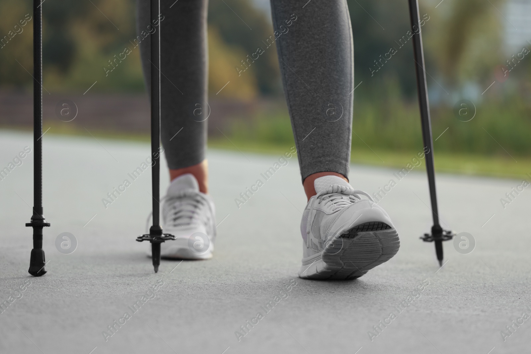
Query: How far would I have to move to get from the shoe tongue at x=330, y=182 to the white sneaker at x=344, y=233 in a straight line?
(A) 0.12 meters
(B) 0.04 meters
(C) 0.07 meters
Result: A
